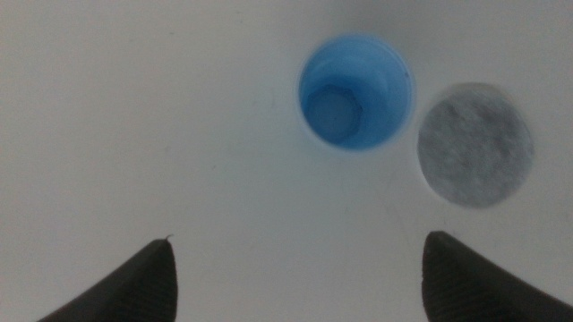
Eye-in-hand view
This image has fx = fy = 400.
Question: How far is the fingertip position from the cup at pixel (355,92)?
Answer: Estimated at 20.5 centimetres.

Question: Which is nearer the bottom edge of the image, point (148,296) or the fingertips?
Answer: Point (148,296) is nearer the bottom of the image than the fingertips.

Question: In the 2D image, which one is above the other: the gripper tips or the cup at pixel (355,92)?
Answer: The cup at pixel (355,92) appears above the gripper tips in the 2D image.

